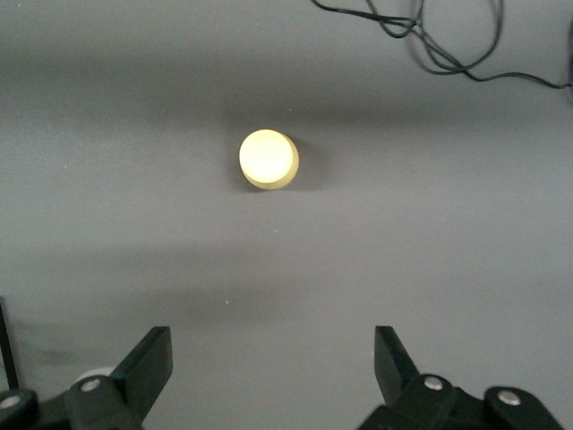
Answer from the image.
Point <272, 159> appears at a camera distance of 37.1 centimeters.
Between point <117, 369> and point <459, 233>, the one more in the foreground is point <117, 369>.
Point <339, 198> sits 46.4 centimeters from the camera.
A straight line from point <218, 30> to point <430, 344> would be 51.2 centimeters long.
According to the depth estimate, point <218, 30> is 43.7 centimeters from the camera.
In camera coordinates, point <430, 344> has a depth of 49.0 centimeters.
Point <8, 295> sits 47.3 centimeters from the camera.
